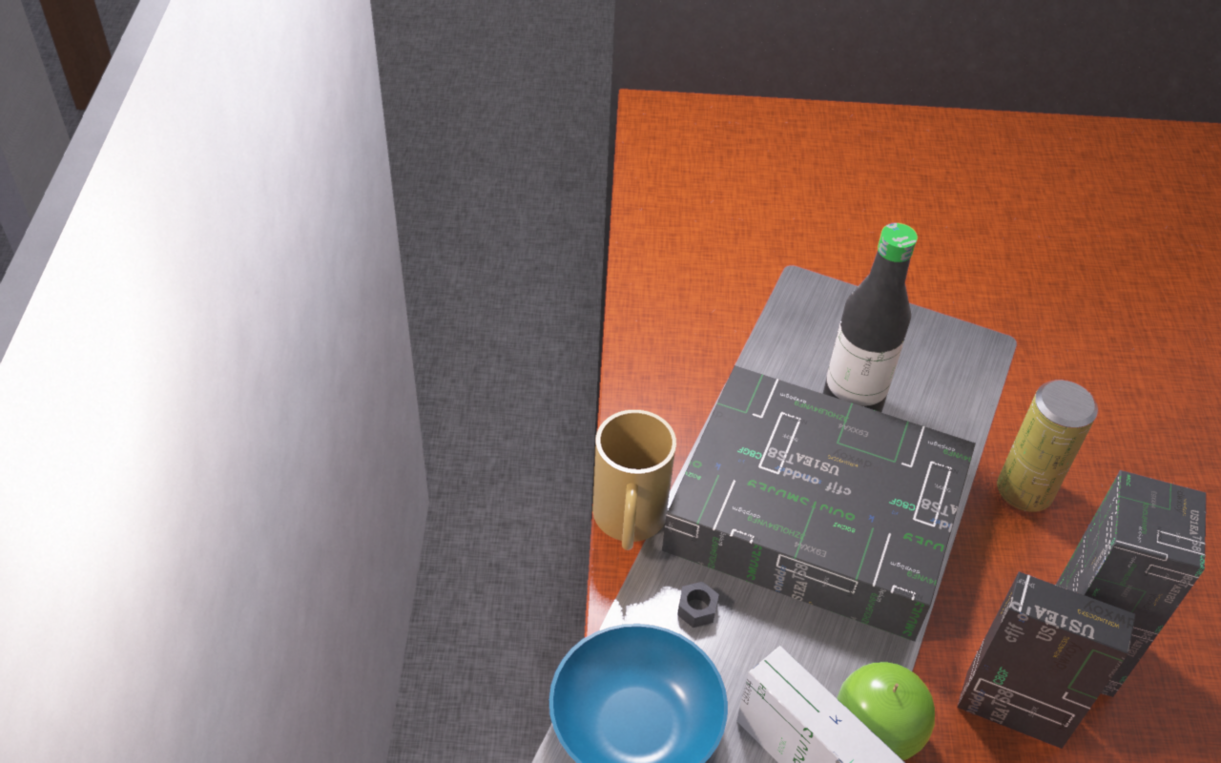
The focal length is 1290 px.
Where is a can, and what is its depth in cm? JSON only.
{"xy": [1046, 444], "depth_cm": 112.4}
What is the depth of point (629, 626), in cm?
106.4
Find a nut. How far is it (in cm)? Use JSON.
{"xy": [697, 594], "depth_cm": 111.9}
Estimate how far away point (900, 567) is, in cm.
108.3
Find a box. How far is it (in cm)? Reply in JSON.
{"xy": [820, 501], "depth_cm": 112.4}
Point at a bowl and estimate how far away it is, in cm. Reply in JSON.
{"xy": [638, 698], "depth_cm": 105.7}
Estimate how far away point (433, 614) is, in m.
2.170
